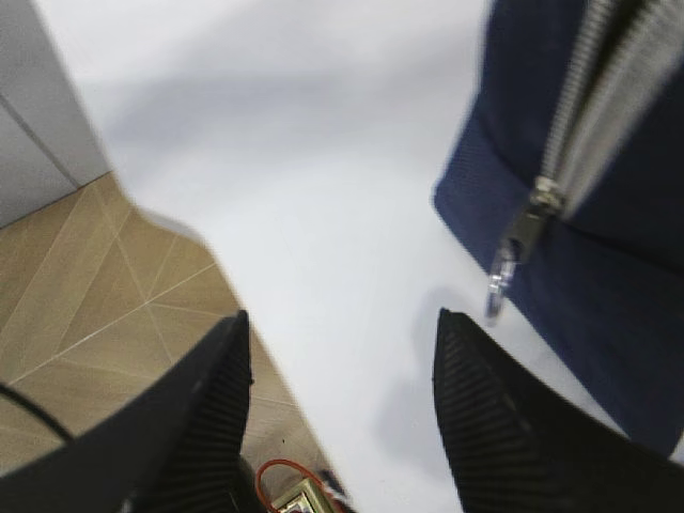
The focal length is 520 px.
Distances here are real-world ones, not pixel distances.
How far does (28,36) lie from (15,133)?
0.245m

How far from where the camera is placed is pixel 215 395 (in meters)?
0.093

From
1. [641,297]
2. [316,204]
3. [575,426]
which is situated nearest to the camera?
[575,426]

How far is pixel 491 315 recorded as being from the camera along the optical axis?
0.235 metres

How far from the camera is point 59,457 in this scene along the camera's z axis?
67 millimetres

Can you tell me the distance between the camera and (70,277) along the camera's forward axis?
1.291 meters

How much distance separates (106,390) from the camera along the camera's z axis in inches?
44.22

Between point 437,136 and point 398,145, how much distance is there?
0.074 ft

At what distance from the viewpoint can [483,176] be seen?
7.84 inches

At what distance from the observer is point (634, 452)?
68 mm

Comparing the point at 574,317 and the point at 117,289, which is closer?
the point at 574,317

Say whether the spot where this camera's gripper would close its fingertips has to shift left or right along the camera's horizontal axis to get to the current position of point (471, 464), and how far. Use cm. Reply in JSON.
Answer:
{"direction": "right", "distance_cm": 2.4}

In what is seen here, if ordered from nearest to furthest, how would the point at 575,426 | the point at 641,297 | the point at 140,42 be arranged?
the point at 575,426 < the point at 641,297 < the point at 140,42

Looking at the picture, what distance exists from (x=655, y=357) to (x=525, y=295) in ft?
0.179

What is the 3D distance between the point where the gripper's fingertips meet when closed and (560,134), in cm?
8.1

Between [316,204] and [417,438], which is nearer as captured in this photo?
[417,438]

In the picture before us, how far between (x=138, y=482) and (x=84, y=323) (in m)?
1.299

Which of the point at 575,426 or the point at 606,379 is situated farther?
the point at 606,379

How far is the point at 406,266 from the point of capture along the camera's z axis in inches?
9.95

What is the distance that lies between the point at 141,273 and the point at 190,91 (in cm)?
102.9

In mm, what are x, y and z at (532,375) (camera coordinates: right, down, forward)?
(32, 24, 90)

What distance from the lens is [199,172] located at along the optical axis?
11.84 inches

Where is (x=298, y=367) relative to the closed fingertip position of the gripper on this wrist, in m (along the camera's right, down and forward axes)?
(-0.019, 0.032, 0.111)

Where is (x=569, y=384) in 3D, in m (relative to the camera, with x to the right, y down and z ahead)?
(0.092, 0.060, 0.215)

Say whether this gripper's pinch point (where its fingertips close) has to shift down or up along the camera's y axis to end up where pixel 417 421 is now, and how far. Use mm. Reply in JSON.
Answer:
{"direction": "down", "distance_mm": 50}

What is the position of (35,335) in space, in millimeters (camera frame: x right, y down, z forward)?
(-709, 225, 1216)

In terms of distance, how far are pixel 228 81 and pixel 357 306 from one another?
0.594 feet
